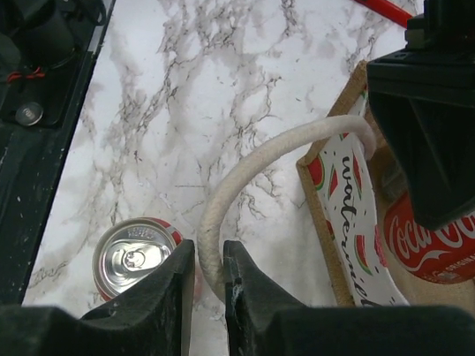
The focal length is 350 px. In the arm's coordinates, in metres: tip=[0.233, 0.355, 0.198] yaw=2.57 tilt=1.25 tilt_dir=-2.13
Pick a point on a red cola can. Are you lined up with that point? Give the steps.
Red cola can: at (467, 248)
Where the gripper would land if lowered vertically: (209, 246)
Gap right in the image ~ 0.124 m
Gap up in the image ~ 0.003 m
Image right, in the arm's axes = (cos(yaw), sin(yaw)) = (cos(2.57), sin(2.57)) = (-0.841, 0.541)
Image up, in the arm's axes = (-sin(yaw), cos(yaw)) = (-0.541, -0.841)
Move = gap right * image right + gap up * image up = 0.124 * (-0.841, 0.541) + 0.003 * (-0.541, -0.841) = (-0.106, 0.065) m
New position = tip + move = (0.233, 0.355) + (-0.106, 0.065) = (0.127, 0.420) m
Length of the move = sqrt((-0.106)**2 + 0.065**2) = 0.124 m
Lined up (within 0.02 m)? 0.124 >= 0.02, so no
